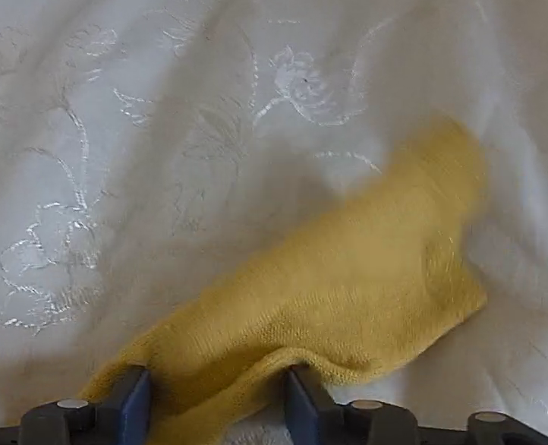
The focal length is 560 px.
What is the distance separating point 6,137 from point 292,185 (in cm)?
11.9

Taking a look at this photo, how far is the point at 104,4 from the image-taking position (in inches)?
10.58

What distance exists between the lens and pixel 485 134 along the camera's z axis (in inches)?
8.81

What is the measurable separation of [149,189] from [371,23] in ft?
0.480

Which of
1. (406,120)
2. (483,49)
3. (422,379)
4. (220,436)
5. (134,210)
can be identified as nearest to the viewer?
(220,436)

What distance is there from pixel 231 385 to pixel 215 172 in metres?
0.089

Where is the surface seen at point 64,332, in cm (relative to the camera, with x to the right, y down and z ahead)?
(-6.5, 3.4, 16.5)

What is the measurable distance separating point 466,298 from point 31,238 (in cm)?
14.7

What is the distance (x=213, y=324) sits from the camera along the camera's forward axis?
149mm

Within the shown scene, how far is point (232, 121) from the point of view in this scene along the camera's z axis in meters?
0.222

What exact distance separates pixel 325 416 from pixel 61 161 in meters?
0.152

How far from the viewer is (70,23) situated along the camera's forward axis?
0.261 metres

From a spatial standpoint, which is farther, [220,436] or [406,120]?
[406,120]

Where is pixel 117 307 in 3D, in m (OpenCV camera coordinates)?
(-0.049, 0.027, 0.172)

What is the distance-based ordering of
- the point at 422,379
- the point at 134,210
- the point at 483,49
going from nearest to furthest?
the point at 422,379 → the point at 134,210 → the point at 483,49

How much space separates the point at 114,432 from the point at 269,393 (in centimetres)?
5.4

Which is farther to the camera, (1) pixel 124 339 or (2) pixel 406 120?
(2) pixel 406 120

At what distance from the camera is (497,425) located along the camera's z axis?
0.291 feet

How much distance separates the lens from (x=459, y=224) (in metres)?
0.189

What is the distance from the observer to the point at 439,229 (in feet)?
0.602

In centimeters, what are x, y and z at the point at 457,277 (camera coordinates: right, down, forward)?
(5.9, 1.7, 17.6)

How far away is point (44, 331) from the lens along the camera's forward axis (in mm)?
165

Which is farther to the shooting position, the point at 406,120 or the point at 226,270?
the point at 406,120
